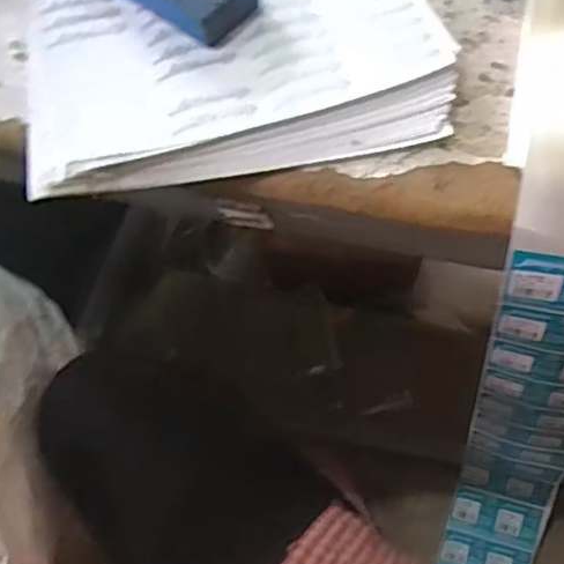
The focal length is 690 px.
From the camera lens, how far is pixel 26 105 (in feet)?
1.50

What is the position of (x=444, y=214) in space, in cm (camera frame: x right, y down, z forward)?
(9.4, -3.8, 39.3)

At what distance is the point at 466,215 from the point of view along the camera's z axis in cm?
39.0

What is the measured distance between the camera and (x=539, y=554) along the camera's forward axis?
801 mm

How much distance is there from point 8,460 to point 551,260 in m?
0.36

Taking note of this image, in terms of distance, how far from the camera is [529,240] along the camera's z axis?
0.38m

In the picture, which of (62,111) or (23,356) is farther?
(23,356)

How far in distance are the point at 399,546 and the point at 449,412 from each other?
0.20 meters

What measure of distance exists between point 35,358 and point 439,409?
0.58 m

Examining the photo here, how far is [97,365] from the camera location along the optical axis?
1049 millimetres

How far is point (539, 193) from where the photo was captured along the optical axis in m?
0.38

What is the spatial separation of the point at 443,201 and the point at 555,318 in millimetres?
118

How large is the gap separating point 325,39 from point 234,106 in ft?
0.25

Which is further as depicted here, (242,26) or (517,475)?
(517,475)

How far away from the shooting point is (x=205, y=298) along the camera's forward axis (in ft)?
3.41

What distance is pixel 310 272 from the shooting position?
1014 mm

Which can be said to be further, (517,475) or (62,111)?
(517,475)

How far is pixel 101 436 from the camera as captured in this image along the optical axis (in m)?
1.01

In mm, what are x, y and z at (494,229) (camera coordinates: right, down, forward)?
(122, -30, 389)

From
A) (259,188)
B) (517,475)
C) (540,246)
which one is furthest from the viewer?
(517,475)

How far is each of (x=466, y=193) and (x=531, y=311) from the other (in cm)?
10.0

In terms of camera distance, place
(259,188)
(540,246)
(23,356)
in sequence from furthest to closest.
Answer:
(23,356) → (259,188) → (540,246)

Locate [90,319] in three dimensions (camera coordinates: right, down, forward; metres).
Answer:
(-0.267, 0.060, 1.044)
